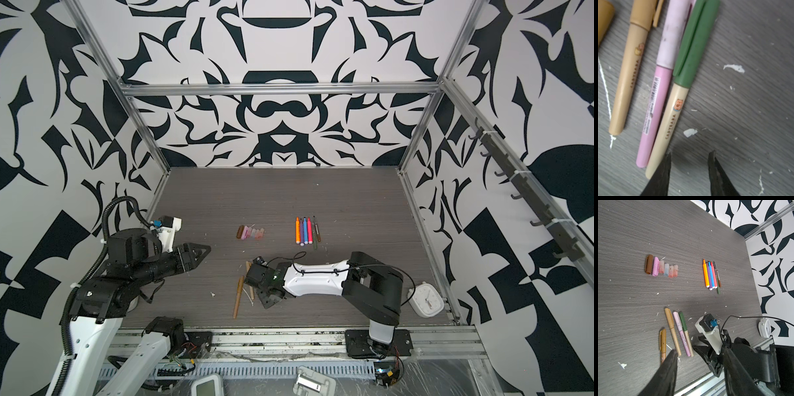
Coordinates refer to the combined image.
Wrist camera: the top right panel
forward gap from the fingertips along the approach axis to the green cap at pixel (696,37)	2 centimeters
gripper-frame vertical shift to the green cap at pixel (696,37)	8 centimeters up
